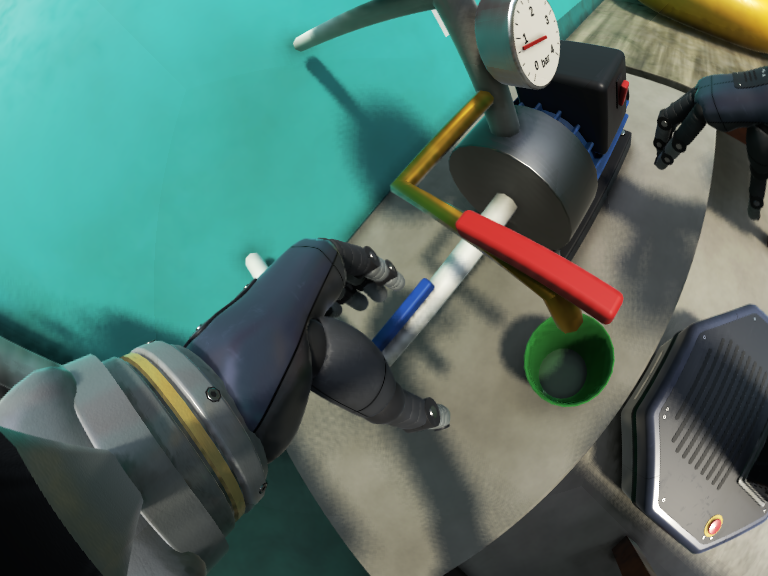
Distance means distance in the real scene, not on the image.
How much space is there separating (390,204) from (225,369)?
1.598 ft

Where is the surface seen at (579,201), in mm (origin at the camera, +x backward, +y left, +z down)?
(-217, -178, -79)

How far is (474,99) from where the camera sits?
7.17 inches

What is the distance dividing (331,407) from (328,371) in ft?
1.161

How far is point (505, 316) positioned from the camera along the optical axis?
1.100 ft

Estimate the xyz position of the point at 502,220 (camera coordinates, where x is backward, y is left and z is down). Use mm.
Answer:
(-271, -118, -67)

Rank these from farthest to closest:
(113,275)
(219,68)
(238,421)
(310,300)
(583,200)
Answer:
(113,275), (219,68), (583,200), (310,300), (238,421)

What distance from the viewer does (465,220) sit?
0.128 metres

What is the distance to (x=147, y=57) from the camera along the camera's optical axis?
0.623 feet

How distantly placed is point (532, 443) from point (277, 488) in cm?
54.5

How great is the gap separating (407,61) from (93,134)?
1.618 feet

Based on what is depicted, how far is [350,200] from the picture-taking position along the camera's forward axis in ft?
1.633

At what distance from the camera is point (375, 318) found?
17.11 inches

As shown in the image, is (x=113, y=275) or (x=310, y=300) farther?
(x=113, y=275)

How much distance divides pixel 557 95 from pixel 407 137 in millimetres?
328

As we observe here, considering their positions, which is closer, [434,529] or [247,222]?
[434,529]

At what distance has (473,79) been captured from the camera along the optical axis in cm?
17.8

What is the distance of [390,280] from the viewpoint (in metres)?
0.207

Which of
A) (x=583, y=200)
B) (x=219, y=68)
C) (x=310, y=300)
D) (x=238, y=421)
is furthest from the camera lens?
(x=219, y=68)

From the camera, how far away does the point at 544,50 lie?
122mm

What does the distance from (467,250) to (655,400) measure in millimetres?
495

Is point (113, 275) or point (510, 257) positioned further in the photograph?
point (113, 275)

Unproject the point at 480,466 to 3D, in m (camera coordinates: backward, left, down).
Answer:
(-0.276, -0.109, 0.202)
